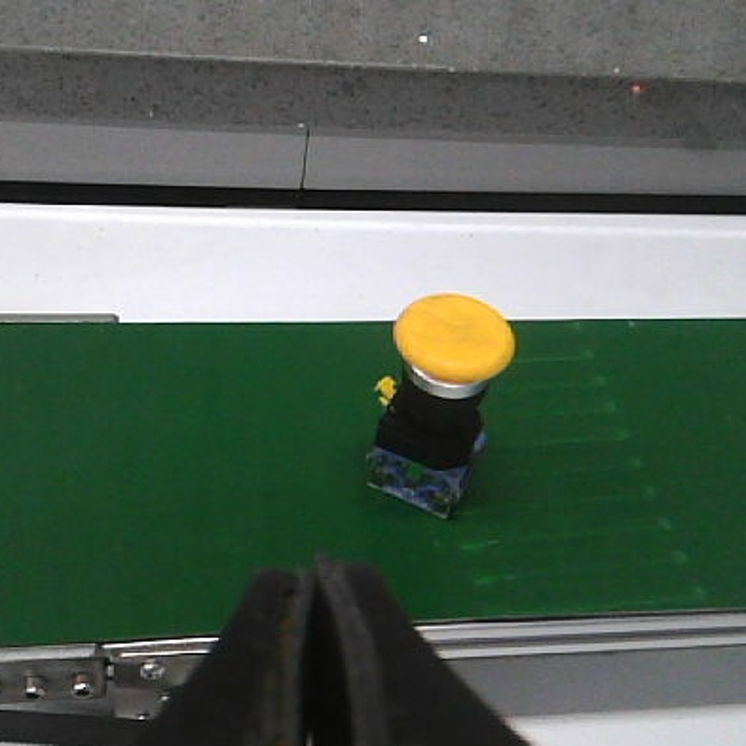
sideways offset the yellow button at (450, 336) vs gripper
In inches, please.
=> Roughly 1.9 in to the right for the yellow button at (450, 336).
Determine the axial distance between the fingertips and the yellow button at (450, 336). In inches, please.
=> Around 7.6 in forward.
